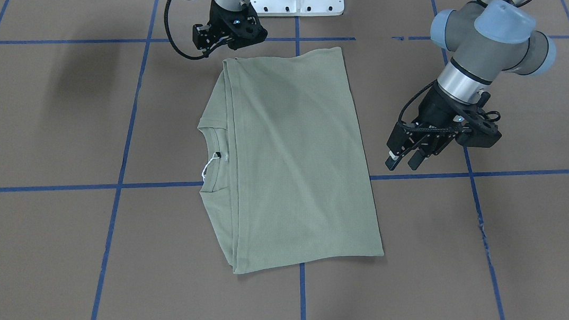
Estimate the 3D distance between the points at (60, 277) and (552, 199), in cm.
106.6
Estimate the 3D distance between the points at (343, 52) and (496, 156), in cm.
46.4
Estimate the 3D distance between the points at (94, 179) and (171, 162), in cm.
16.8
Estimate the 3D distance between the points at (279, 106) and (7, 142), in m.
0.628
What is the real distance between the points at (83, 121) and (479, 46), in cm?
87.4
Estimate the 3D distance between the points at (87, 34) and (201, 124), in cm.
42.2
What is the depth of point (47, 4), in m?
1.013
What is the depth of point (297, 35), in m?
1.007
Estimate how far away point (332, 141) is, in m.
0.863
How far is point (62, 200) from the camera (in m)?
0.790
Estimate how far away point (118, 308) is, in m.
0.709
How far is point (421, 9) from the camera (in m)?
1.065
